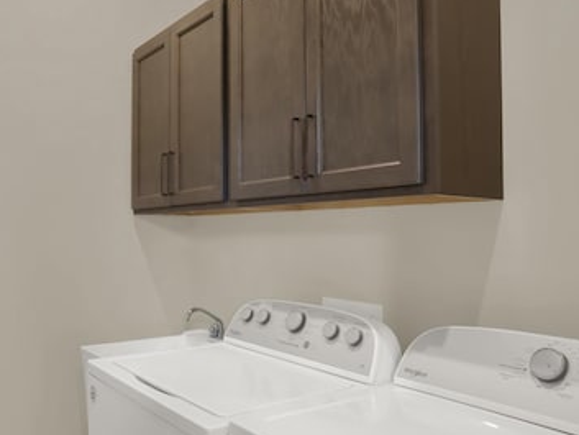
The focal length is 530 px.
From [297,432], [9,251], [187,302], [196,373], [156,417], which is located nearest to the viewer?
[297,432]

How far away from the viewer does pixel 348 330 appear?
1.54 m

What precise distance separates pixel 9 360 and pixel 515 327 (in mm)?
1845

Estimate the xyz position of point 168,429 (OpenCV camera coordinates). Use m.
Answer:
(-0.29, 0.50, 1.20)

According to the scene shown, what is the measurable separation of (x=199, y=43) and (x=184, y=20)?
16 cm

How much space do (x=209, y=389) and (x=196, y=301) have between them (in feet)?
4.07

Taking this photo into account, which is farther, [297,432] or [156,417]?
[156,417]

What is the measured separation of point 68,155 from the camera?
2205mm

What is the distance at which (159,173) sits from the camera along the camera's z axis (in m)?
2.13

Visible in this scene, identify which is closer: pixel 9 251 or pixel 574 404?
pixel 574 404

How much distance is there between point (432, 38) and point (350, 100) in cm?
24

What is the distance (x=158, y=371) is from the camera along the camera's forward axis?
1.49 meters

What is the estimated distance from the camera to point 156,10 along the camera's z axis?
2.51m

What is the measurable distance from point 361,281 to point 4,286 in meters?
1.41

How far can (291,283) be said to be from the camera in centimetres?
201

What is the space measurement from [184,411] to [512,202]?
3.12 ft

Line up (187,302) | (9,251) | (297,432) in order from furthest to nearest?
(187,302), (9,251), (297,432)

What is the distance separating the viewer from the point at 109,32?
7.72 feet

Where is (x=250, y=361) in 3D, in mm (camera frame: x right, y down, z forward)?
(-130, 464, 1679)

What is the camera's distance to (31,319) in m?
2.08

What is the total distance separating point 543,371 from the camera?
3.81ft

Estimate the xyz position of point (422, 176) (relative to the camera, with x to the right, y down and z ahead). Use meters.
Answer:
(0.29, -0.09, 1.23)

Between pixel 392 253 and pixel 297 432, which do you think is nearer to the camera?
pixel 297 432
